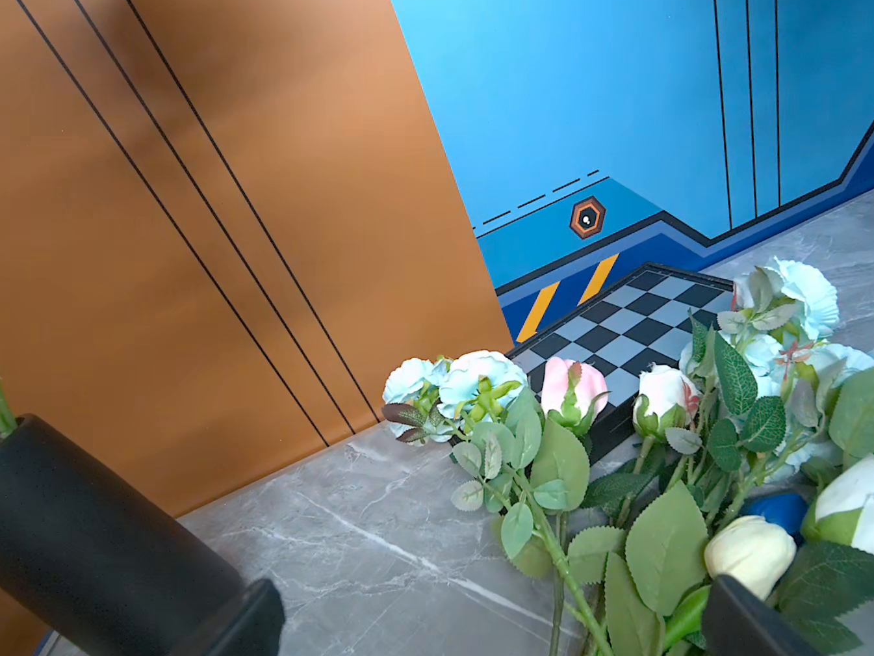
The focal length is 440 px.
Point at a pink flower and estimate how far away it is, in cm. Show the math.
Location: (593, 387)
Edge pixels: (543, 383), (607, 395)
Span in pixels = √((607 - 543)² + (395 - 383)²) = 65 px
Real span ≈ 5.0 cm
Distance from the camera = focal length · real span / span in pixels = 440 · 5.0 / 65 = 33.8 cm
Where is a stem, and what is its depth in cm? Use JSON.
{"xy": [563, 517], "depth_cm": 28.8}
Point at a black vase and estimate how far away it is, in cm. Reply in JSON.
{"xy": [38, 515], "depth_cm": 27.5}
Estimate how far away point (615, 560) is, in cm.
25.7
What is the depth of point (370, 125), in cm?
43.5
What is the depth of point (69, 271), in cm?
42.7
